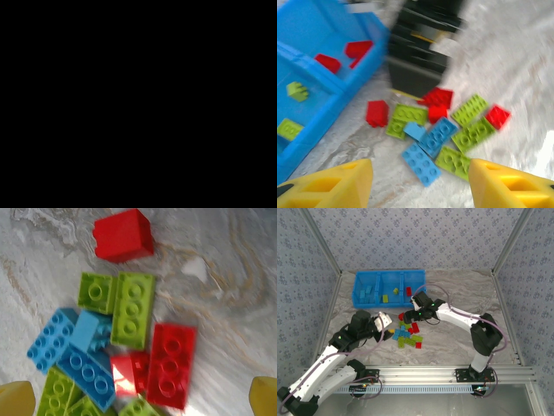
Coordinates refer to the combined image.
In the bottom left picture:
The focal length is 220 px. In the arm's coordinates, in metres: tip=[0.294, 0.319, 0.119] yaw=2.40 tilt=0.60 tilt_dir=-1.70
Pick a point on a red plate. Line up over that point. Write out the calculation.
Red plate: at (171, 364)
Where the gripper would land: (180, 355)
Gap right in the image ≈ -0.007 m
Gap up in the image ≈ -0.007 m
Image right, in the arm's axes = (cos(yaw), sin(yaw)) = (cos(2.40), sin(2.40)) = (-0.737, 0.675)
Image up, in the arm's axes = (-sin(yaw), cos(yaw)) = (-0.675, -0.737)
Move = gap right × image right + gap up × image up = -0.007 × (-0.737, 0.675) + (-0.007) × (-0.675, -0.737) = (0.010, 0.000) m
Goal = tip + move = (0.294, 0.319) + (0.010, 0.000) = (0.304, 0.319) m
Length of the move = √(0.010² + 0.000²) = 0.010 m
Lined up before the move (within 0.02 m)? 0.010 < 0.02, so yes
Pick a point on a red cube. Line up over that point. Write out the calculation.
Red cube: at (123, 235)
Where the gripper would land: (180, 355)
Gap right in the image ≈ -0.038 m
Gap up in the image ≈ 0.094 m
Image right, in the arm's axes = (cos(yaw), sin(yaw)) = (cos(2.40), sin(2.40)) = (-0.737, 0.675)
Image up, in the arm's axes = (-sin(yaw), cos(yaw)) = (-0.675, -0.737)
Move = gap right × image right + gap up × image up = -0.038 × (-0.737, 0.675) + 0.094 × (-0.675, -0.737) = (-0.035, -0.095) m
Goal = tip + move = (0.294, 0.319) + (-0.035, -0.095) = (0.259, 0.224) m
Length of the move = √((-0.035)² + (-0.095)²) = 0.101 m
Lined up before the move (within 0.02 m)? 0.101 ≥ 0.02, so no
